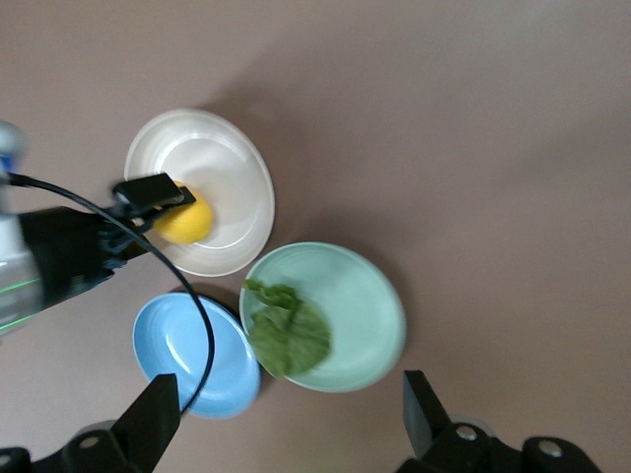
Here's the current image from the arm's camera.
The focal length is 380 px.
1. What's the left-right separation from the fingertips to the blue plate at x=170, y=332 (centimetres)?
left by 19.9 centimeters
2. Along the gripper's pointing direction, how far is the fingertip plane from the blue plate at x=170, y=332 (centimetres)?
approximately 37.4 centimeters
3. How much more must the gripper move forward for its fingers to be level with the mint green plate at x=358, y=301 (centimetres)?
approximately 27.3 centimeters
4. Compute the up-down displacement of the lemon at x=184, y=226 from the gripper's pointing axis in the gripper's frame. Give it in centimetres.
up by 4.3 centimeters
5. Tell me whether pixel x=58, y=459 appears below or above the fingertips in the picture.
below
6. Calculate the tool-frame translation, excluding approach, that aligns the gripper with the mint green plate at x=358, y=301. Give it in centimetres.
right by 6.0 centimeters and down by 4.5 centimeters
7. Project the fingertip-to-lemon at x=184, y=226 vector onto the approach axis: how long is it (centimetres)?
approximately 26.4 centimeters
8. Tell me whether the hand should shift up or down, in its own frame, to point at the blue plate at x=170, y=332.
down
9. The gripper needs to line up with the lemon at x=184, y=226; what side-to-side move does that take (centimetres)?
left by 13.3 centimeters
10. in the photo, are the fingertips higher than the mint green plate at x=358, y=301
no
